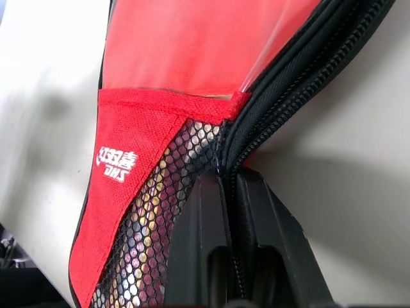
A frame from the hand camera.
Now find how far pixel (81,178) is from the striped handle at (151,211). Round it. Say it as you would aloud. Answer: twelve centimetres
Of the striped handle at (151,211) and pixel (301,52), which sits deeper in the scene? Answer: the striped handle at (151,211)
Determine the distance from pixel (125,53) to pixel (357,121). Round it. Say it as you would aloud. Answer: thirteen centimetres
